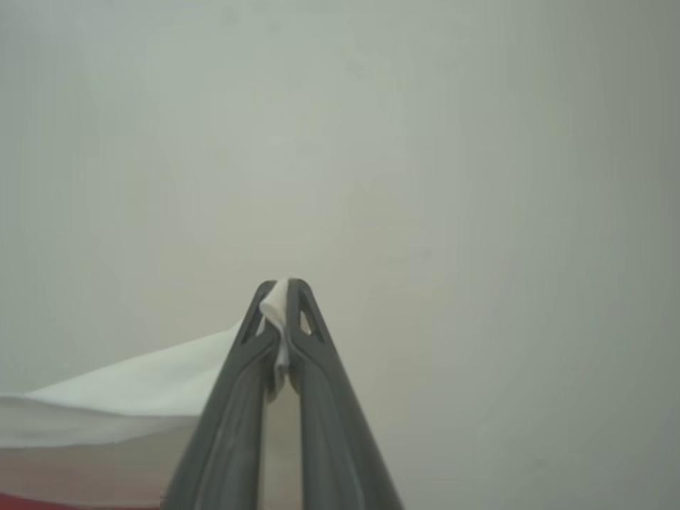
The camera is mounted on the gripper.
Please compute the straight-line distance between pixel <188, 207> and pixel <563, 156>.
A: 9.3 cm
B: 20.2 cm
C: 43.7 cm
C
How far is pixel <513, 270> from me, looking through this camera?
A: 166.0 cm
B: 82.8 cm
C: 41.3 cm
C
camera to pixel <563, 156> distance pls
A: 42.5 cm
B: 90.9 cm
A
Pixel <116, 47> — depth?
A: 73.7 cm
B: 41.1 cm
B
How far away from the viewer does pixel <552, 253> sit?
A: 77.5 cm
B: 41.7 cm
B
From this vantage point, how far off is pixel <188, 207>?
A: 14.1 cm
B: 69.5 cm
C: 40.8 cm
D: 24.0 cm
C
